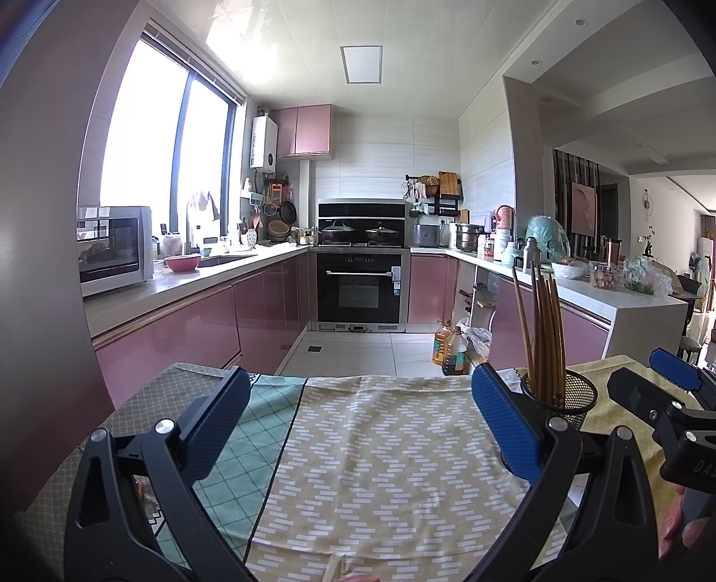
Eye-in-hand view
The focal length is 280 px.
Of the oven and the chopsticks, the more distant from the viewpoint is the oven.
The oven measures 82.8 cm across.
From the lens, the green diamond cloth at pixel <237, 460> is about 23.5 cm away.
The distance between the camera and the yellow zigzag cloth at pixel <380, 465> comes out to 24.8 cm.
